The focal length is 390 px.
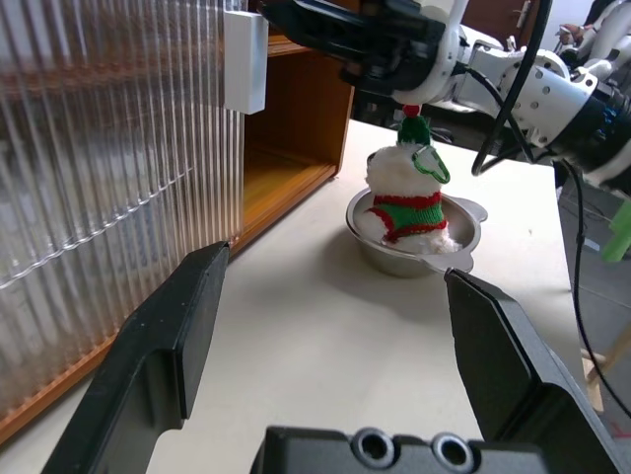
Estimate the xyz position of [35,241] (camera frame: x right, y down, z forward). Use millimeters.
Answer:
(-119, 1, 165)

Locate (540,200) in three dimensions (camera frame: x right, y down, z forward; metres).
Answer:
(0.297, -0.050, 0.508)

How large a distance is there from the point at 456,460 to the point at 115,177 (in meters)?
0.19

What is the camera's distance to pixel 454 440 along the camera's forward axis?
0.199ft

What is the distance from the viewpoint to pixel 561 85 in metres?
0.27

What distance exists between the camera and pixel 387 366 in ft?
0.83

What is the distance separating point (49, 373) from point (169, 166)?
0.407 ft

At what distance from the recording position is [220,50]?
0.23 metres

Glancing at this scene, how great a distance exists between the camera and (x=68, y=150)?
0.17 meters

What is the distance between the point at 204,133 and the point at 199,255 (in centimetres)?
16.7

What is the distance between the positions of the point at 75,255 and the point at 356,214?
0.23m

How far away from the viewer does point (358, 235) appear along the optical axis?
12.78 inches

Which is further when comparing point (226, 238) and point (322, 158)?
point (322, 158)

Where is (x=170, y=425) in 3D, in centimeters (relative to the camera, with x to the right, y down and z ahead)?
(-2.9, 3.7, 7.7)

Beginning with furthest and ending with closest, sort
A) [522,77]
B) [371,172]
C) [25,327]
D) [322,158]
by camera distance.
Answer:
[322,158], [371,172], [522,77], [25,327]

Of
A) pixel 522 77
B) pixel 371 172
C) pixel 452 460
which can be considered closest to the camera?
pixel 452 460

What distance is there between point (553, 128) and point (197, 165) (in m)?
0.25

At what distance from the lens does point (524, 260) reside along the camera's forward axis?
1.269 ft

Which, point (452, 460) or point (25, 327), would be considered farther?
point (25, 327)

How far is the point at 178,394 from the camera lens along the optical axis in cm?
7.2

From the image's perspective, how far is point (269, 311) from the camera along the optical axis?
286 millimetres

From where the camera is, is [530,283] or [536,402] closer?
[536,402]

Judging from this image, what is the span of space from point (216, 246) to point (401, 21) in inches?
7.99
